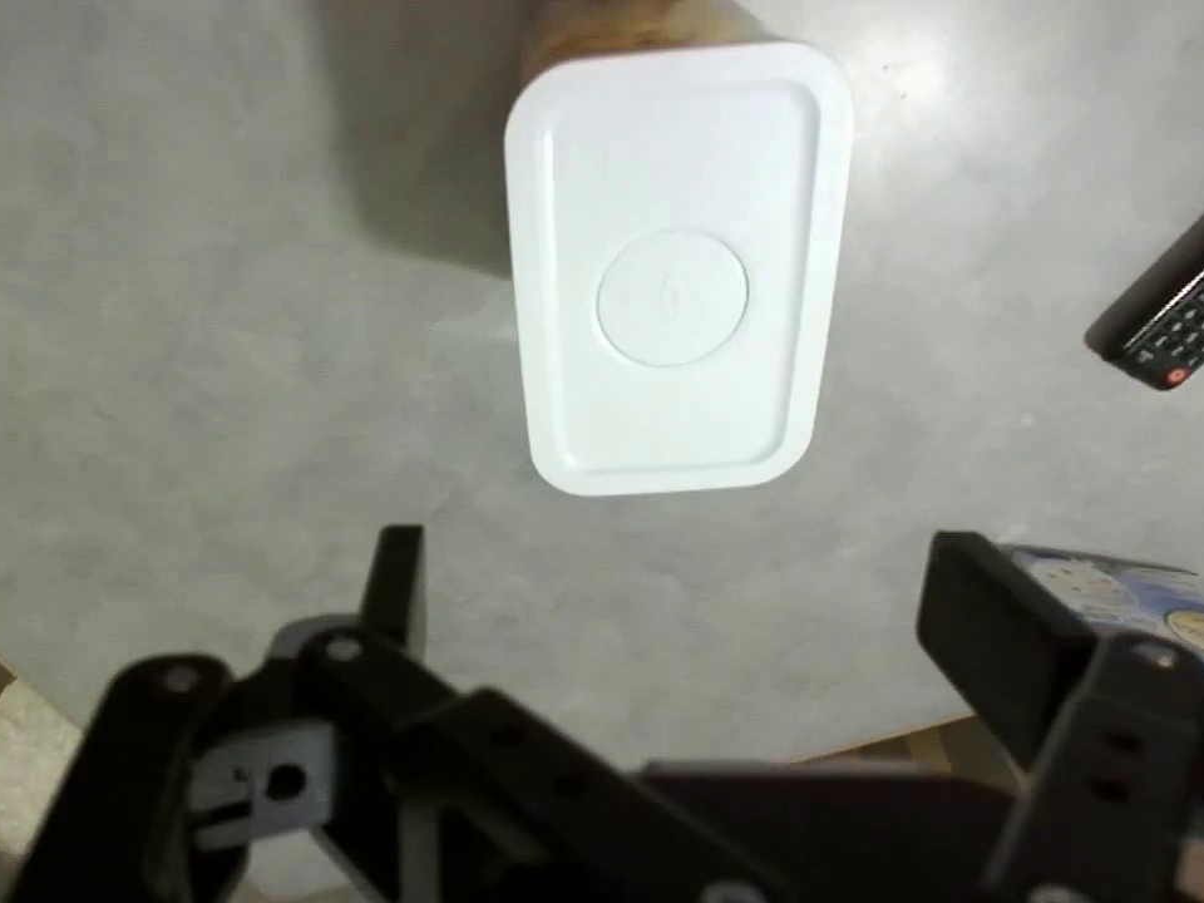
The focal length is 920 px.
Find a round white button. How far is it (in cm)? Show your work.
Position in the image: (674, 290)
Edge pixels: (598, 299), (746, 299)
Span in pixels = 746 - 598 = 148 px
True span ~ 5.0 cm
Distance from the camera = focal length * true span / span in pixels = 920 * 5.0 / 148 = 31.1 cm
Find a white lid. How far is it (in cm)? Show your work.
Position in the image: (674, 146)
Edge pixels: (515, 280), (836, 259)
Span in pixels = sqrt((836 - 515)**2 + (280 - 259)**2) = 322 px
True span ~ 10.5 cm
Distance from the camera = focal length * true span / span in pixels = 920 * 10.5 / 322 = 30.0 cm
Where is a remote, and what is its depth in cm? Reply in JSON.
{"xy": [1192, 305], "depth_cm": 46.1}
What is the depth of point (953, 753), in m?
0.707
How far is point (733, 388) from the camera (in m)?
0.328
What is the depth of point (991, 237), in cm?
46.6
